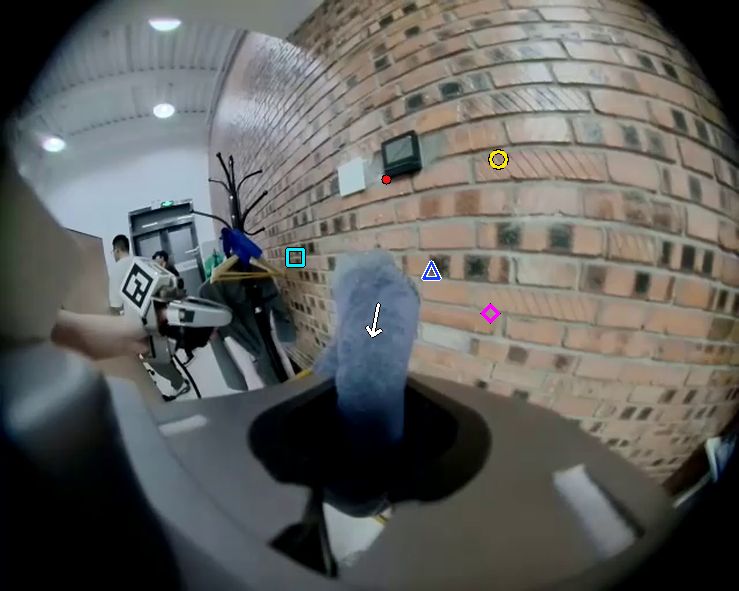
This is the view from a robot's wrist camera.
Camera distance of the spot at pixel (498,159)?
21.6 centimeters
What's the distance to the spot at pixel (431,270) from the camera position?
37.0 centimeters
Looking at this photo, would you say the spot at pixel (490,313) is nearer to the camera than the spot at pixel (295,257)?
yes
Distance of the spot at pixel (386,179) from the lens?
36.3 centimeters
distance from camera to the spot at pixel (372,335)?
7.8 centimeters
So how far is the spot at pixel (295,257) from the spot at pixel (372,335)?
78.3 centimeters
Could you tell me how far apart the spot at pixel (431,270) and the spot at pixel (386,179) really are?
23.5 centimeters
